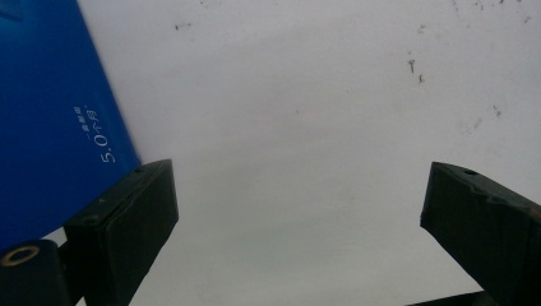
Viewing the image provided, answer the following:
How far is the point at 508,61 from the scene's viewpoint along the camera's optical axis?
163mm

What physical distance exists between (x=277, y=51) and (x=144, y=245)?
5.27 inches

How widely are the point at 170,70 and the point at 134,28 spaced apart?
1.31 inches

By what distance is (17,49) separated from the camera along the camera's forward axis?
120 mm

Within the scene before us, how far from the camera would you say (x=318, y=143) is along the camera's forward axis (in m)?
0.179

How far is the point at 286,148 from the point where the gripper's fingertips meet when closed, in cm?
6.8

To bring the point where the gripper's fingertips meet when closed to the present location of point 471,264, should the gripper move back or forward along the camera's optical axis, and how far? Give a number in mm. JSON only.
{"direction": "back", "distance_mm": 38}

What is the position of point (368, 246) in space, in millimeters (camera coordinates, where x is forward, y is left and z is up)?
(191, -67, -65)

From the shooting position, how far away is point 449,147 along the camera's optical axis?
175 millimetres

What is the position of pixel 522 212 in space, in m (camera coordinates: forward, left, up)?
(0.060, -0.055, -0.013)

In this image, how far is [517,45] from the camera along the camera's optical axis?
161mm

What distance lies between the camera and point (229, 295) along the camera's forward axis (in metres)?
0.205

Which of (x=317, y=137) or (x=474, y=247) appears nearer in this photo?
(x=474, y=247)

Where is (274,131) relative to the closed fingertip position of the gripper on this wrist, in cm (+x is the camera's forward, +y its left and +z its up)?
(6.6, 0.7, 2.1)

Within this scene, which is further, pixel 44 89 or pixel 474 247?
pixel 44 89

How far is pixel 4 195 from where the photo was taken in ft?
0.327

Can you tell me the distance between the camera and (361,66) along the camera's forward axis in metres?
0.168

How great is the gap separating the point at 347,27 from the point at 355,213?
11.9 cm

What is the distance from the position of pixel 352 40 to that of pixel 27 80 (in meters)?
0.166

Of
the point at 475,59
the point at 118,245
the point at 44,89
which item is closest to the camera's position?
the point at 118,245

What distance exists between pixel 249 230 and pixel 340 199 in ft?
0.216

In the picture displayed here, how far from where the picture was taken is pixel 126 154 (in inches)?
6.83

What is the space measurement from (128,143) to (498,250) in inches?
7.37

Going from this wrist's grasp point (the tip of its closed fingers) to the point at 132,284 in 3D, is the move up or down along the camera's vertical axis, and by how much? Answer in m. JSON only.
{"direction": "down", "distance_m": 0.026}

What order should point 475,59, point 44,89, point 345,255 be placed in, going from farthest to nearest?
point 345,255
point 475,59
point 44,89

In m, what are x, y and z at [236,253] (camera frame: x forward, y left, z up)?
(0.198, 0.024, -0.071)

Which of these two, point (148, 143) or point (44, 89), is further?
point (148, 143)
